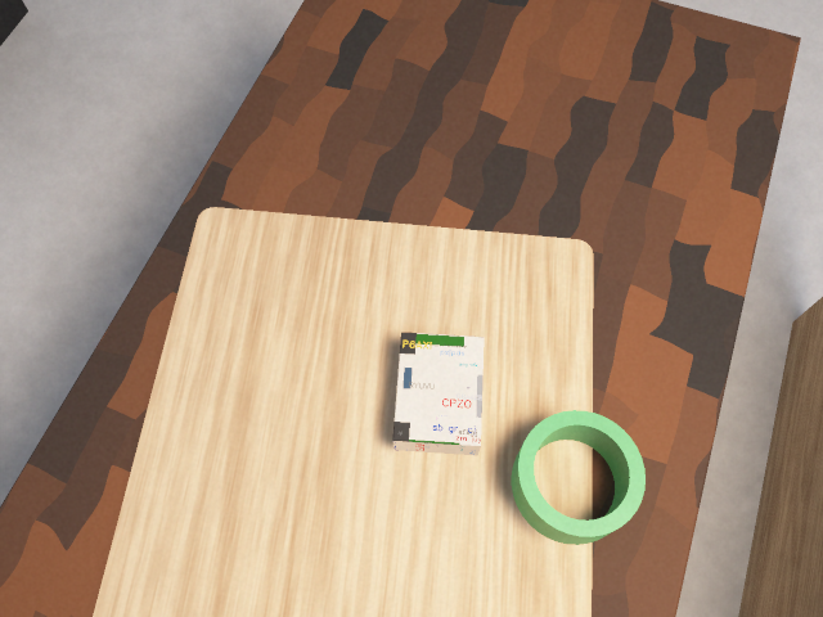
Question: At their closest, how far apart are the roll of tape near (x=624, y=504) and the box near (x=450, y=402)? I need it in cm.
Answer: 3.1 cm

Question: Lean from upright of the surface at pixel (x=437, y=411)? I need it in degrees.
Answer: 90°

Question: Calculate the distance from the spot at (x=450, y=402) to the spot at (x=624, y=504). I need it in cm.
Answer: 16.0 cm

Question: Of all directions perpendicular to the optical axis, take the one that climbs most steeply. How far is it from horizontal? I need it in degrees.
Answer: 25°

